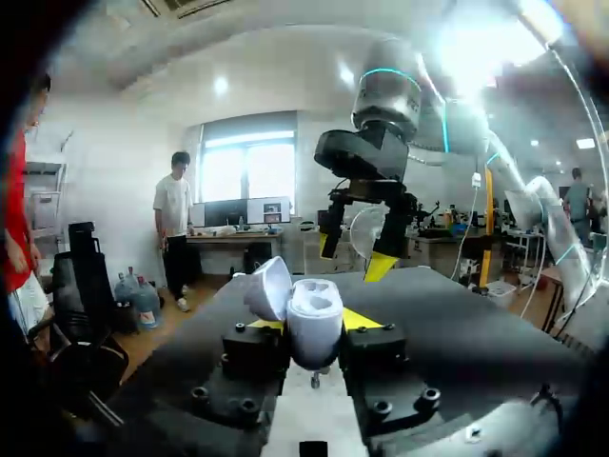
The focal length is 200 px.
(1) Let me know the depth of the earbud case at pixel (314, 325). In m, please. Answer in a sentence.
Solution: The earbud case at pixel (314, 325) appears at a camera distance of 0.08 m.
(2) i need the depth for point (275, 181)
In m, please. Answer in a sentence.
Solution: Point (275, 181) sits 2.88 m from the camera.
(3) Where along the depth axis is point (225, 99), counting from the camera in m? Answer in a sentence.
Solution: From where the picture was taken, point (225, 99) is about 2.11 m away.
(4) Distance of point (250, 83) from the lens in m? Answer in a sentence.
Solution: Seen from the camera, point (250, 83) lies at a depth of 1.88 m.
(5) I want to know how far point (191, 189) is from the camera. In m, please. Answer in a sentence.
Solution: Point (191, 189) sits 2.76 m from the camera.
